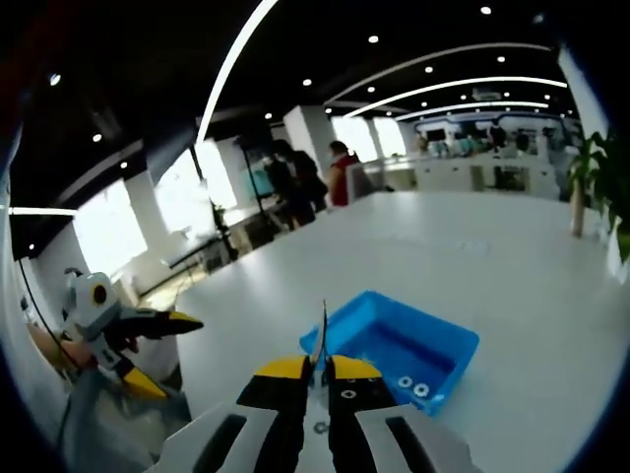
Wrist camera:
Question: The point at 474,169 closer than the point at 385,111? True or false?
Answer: True.

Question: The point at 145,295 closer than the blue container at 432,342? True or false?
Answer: False.

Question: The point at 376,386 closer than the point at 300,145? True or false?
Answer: True.

